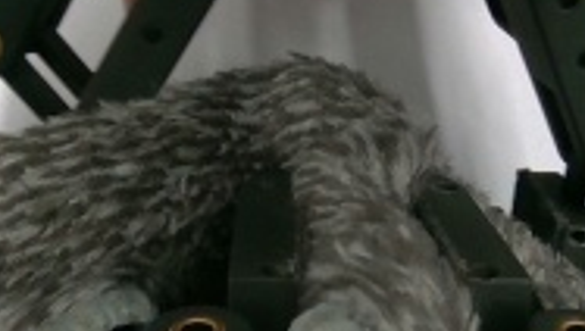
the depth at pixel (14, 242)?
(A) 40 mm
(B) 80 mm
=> B
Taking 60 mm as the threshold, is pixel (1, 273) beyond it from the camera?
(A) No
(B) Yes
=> B
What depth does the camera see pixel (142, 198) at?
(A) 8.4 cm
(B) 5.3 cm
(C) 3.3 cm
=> A
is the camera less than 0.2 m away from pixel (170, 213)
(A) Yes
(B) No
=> A
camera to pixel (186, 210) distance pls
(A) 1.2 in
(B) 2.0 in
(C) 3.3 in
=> C
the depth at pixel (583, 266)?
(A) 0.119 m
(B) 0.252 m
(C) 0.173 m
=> A
